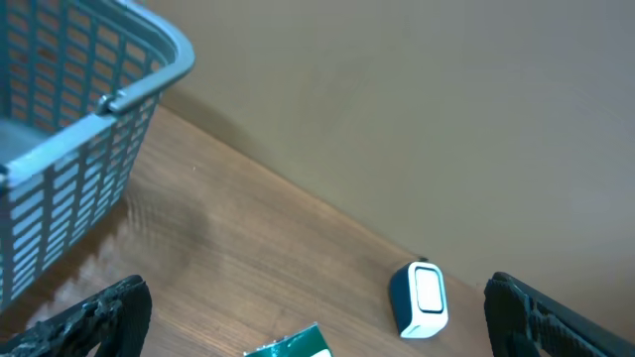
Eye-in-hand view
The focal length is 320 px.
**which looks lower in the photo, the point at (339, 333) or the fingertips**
the point at (339, 333)

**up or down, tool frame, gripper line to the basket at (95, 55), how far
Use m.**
0.037 metres up

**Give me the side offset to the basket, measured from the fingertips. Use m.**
0.276 metres left

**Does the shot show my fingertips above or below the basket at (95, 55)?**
below

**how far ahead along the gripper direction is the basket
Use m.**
0.350 metres

